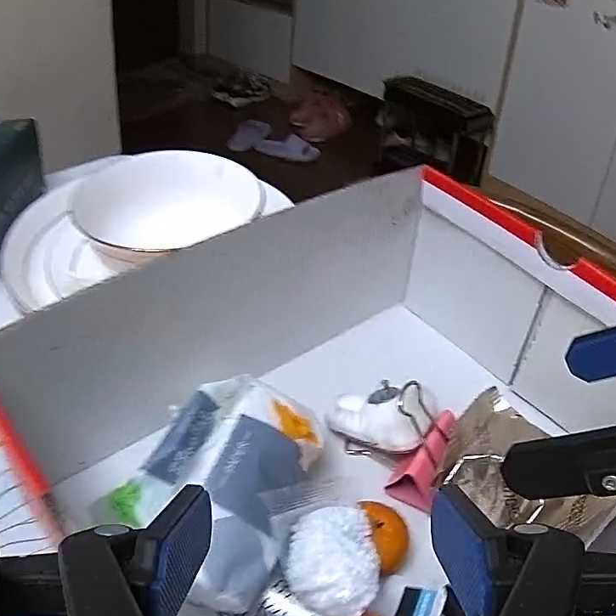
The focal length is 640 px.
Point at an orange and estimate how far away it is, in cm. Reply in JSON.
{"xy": [387, 526], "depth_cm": 28.0}
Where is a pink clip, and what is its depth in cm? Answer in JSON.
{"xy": [411, 477], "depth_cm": 30.6}
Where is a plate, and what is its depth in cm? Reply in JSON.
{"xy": [48, 262], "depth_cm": 38.5}
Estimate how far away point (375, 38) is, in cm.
209.8
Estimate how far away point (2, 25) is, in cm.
95.5
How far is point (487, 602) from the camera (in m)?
0.097
